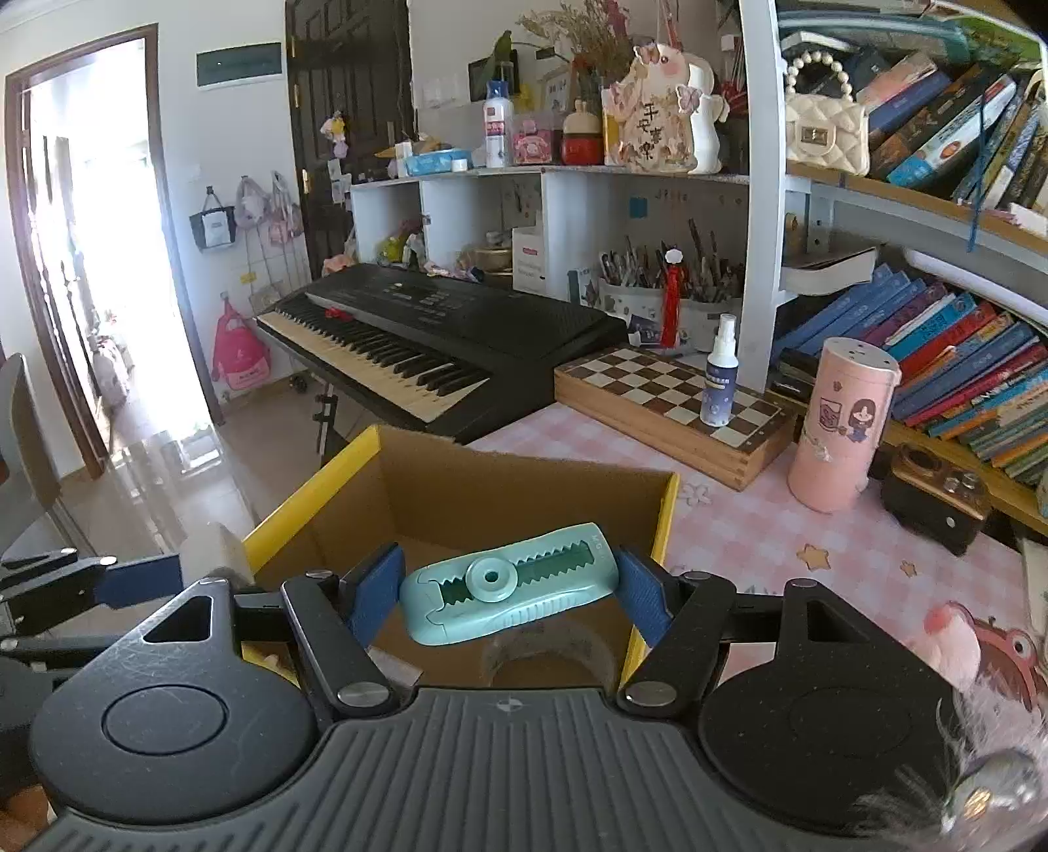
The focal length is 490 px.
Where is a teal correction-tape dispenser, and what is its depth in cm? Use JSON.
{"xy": [471, 596], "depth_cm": 12.7}
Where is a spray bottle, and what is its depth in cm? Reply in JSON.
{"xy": [722, 365], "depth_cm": 44.0}
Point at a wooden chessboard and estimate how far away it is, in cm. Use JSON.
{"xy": [649, 398], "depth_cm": 53.7}
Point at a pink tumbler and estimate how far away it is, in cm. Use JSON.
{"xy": [857, 380], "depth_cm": 34.3}
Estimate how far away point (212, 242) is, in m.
1.880
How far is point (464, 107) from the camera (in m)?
1.009
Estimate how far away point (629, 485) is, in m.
0.310
